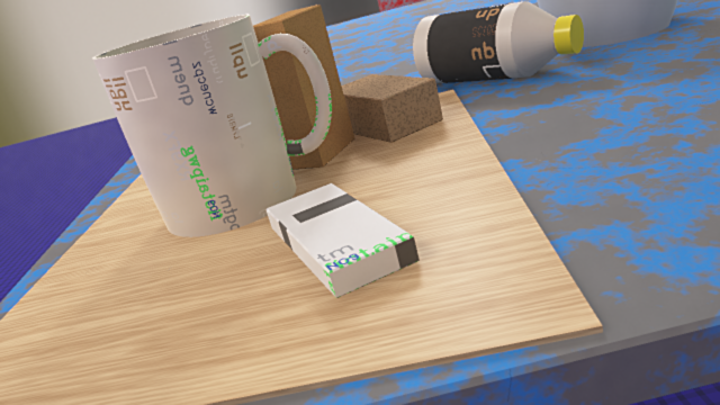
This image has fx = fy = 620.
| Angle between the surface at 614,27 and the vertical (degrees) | 19 |
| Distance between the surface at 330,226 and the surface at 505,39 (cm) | 27.7 |
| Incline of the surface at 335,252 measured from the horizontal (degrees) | 0 |
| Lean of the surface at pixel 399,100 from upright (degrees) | 1 |
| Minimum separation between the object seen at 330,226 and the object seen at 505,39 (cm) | 22.5 |
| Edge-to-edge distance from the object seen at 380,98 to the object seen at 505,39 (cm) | 5.6 |
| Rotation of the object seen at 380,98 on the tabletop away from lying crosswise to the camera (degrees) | 58 |
